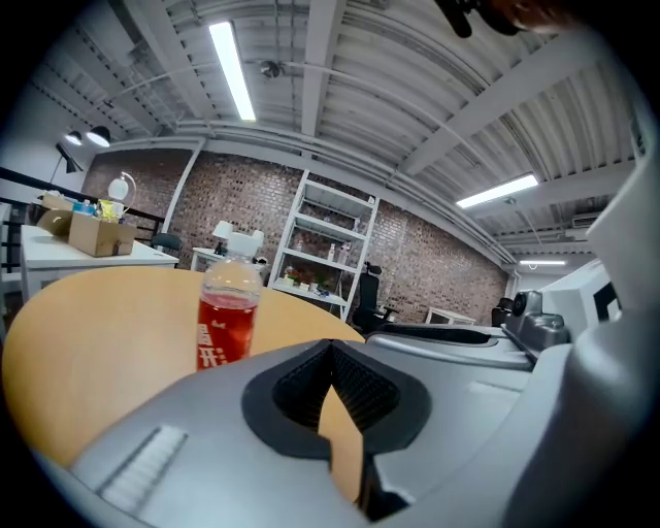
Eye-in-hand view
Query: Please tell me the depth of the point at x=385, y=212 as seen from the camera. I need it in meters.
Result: It's roughly 2.6m from the lens.
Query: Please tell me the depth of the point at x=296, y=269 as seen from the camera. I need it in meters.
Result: It's roughly 2.3m from the lens.
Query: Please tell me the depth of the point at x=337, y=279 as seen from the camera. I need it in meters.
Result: It's roughly 2.4m from the lens.
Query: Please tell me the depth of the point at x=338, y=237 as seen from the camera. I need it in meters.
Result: It's roughly 2.3m from the lens.
